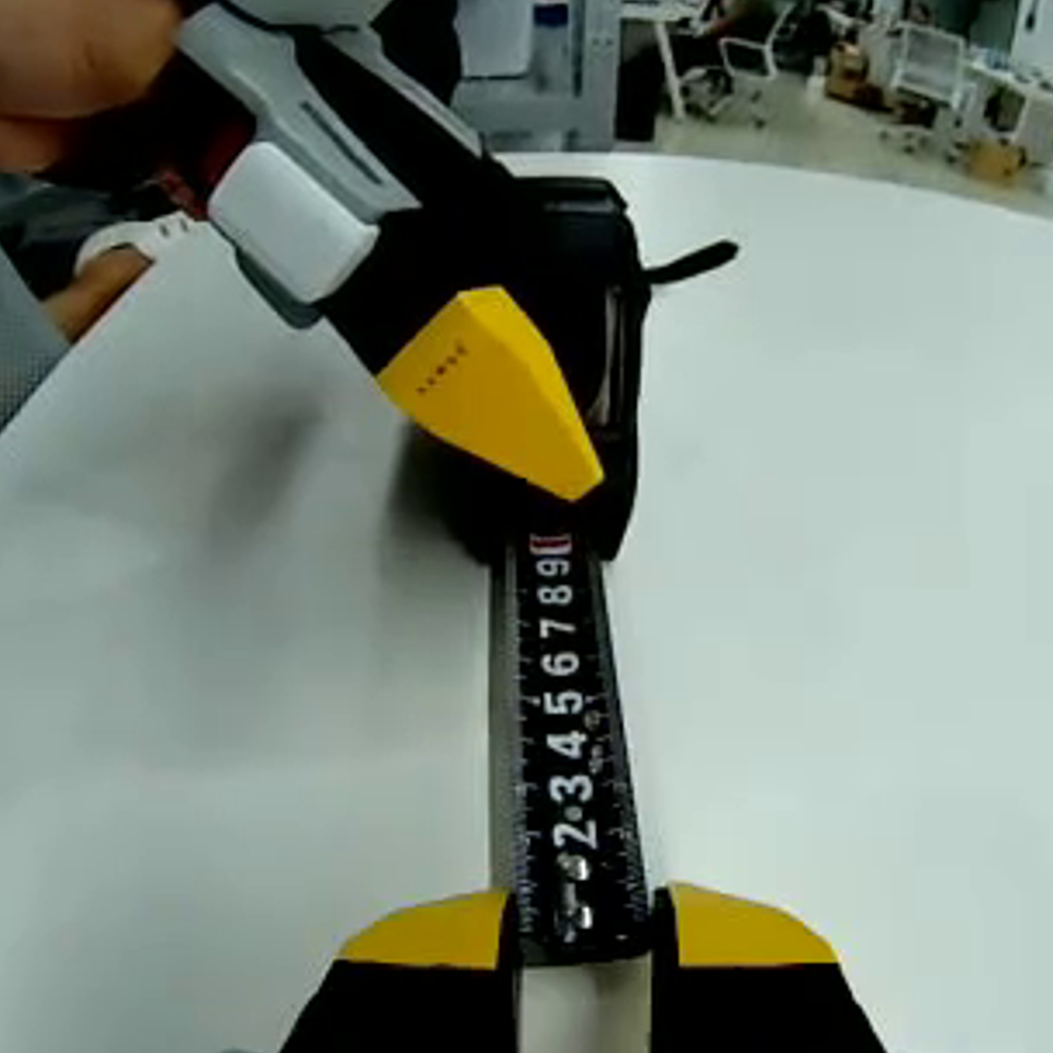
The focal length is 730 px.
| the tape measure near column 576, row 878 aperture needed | 25mm. |
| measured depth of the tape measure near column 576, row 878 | 113mm. |
